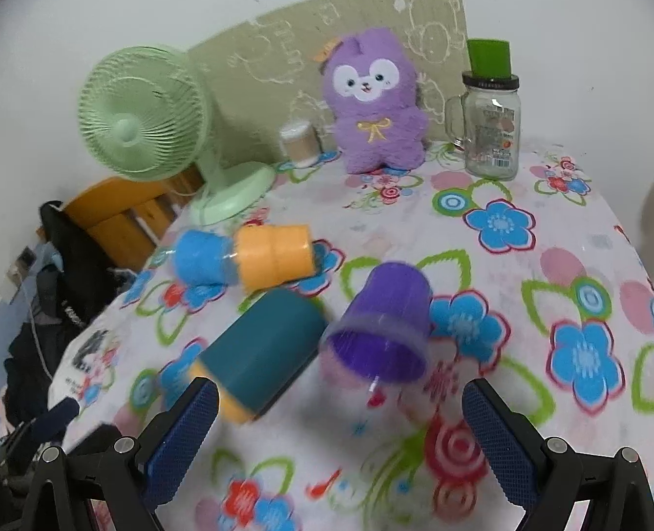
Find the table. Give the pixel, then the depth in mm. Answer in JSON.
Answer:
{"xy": [513, 303], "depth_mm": 221}

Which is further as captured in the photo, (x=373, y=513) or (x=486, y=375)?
(x=486, y=375)

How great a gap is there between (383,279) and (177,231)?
428 mm

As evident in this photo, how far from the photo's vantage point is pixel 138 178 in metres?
0.38

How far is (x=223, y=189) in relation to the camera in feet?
1.61

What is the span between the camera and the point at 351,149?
0.41 m

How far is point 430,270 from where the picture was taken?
0.28m

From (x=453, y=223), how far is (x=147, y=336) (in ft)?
1.29

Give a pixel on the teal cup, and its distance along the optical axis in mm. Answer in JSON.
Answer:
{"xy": [263, 352], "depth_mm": 207}

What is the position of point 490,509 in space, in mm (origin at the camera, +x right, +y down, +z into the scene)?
(104, 153, 122)

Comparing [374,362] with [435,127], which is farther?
[435,127]

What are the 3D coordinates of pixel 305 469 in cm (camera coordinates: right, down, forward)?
(-1.7, 14.6, 18.0)

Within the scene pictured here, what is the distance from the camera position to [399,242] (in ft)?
1.02

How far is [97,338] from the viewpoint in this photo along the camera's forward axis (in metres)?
0.51

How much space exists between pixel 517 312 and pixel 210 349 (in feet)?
0.83

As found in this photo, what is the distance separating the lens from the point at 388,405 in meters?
0.20

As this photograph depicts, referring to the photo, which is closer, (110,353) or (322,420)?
(322,420)

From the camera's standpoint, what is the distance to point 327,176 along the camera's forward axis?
460mm
